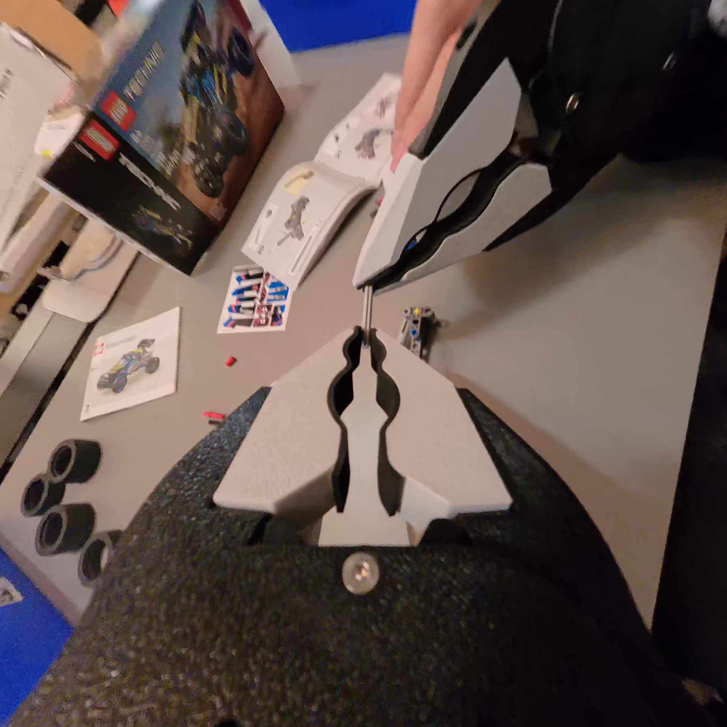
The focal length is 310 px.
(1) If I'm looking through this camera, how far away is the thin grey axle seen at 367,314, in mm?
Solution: 155
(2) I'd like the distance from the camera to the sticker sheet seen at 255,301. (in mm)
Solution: 315
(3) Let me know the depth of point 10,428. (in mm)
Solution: 388
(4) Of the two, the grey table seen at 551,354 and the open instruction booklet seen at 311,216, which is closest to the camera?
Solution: grey table
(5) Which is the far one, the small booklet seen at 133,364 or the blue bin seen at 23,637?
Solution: small booklet
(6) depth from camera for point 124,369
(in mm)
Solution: 346
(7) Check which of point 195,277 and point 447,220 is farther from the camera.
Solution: point 195,277
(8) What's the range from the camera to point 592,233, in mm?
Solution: 222
